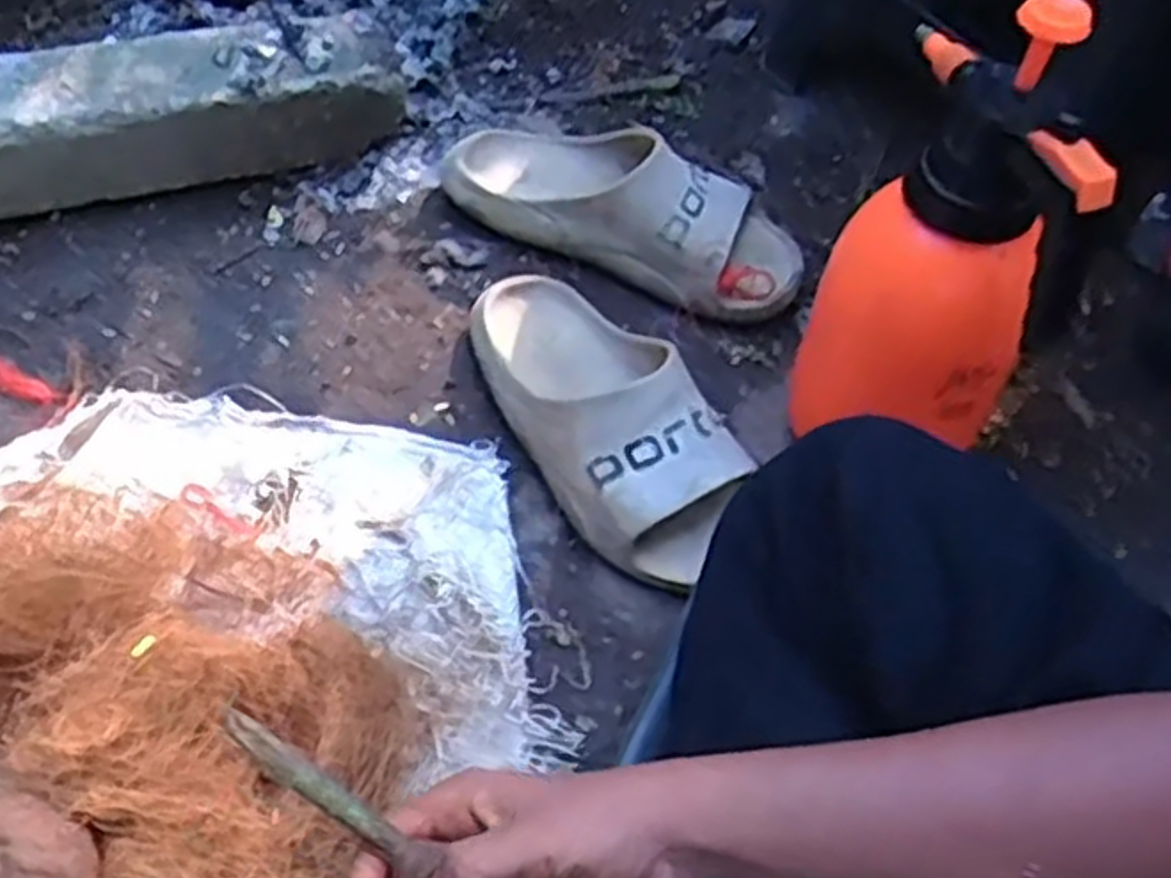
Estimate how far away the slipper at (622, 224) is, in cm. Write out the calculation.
Opposite edges: (456, 142), (802, 284)
Actual span across the line of sight ≈ 28.4 cm
Span in pixels = √((802 − 456)² + (284 − 142)²) = 374 px
Focal length ≈ 1140 px
Depth = focal length × actual span ÷ span in pixels = 1140 × 28.4 ÷ 374 = 86.6 cm
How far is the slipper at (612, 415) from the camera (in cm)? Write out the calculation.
Opposite edges: (489, 285), (695, 583)
Actual span across the line of sight ≈ 24.0 cm
Span in pixels = √((695 − 489)² + (583 − 285)²) = 362 px
Depth = focal length × actual span ÷ span in pixels = 1140 × 24.0 ÷ 362 = 75.6 cm
